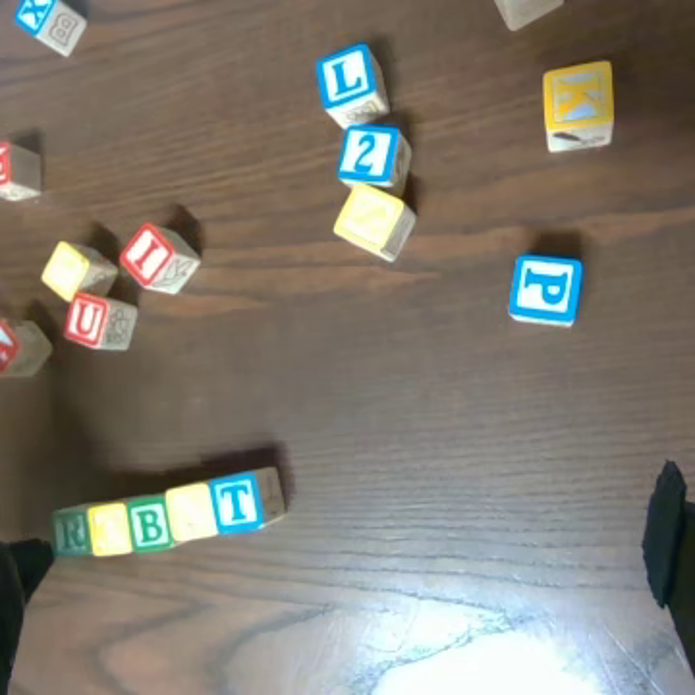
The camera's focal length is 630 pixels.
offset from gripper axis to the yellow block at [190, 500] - left: 8 centimeters; down: 16 centimeters
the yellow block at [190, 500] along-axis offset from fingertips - 22 centimeters
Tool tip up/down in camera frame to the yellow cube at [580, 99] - up
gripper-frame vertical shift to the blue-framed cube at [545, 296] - down: 3 centimeters
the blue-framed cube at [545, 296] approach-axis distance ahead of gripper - 21 centimeters
